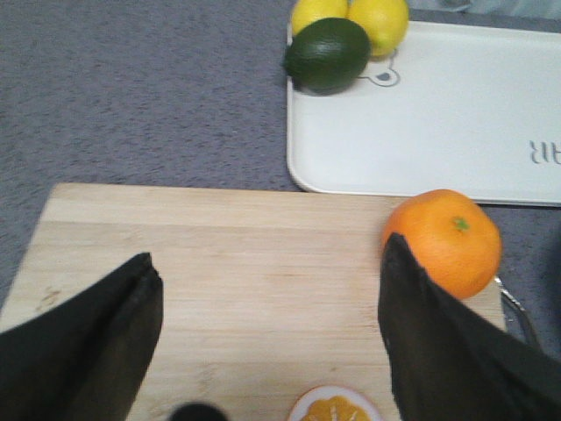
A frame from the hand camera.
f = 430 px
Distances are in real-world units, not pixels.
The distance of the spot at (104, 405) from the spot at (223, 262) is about 216 mm.
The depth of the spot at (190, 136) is 392 mm.
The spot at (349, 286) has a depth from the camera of 300 mm.
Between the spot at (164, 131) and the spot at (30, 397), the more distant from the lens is the spot at (164, 131).
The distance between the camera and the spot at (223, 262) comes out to 300 mm.
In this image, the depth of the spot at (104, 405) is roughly 85 mm.
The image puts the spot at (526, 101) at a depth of 467 mm.
